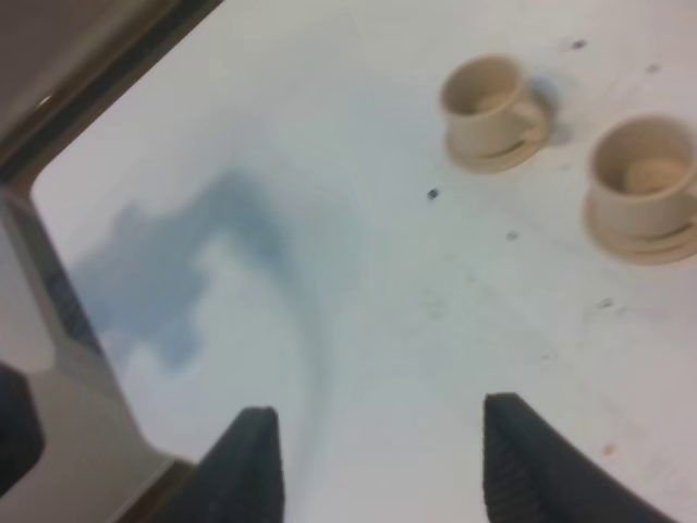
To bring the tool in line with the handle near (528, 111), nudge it right.
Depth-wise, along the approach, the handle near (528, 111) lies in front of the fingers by 297 mm.
